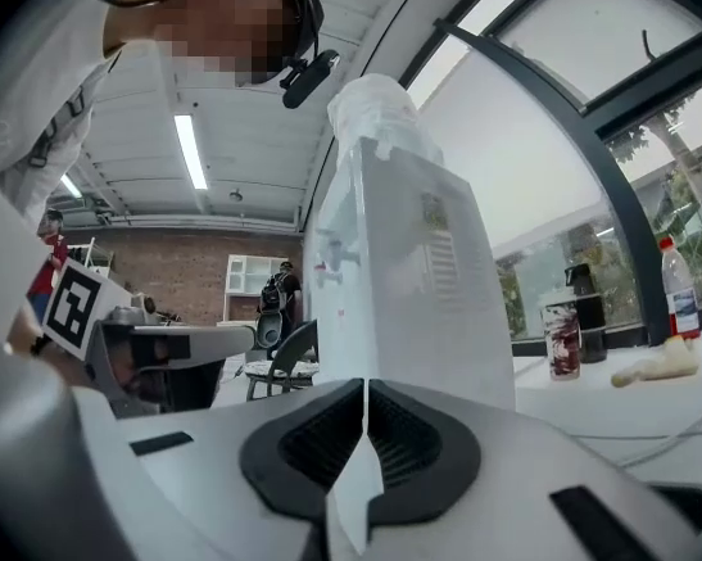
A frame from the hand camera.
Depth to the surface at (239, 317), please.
302.7 cm
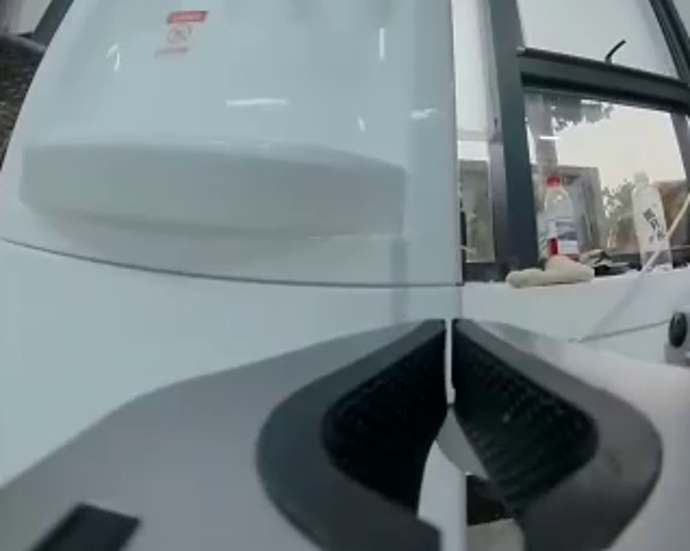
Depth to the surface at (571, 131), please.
79.1 cm
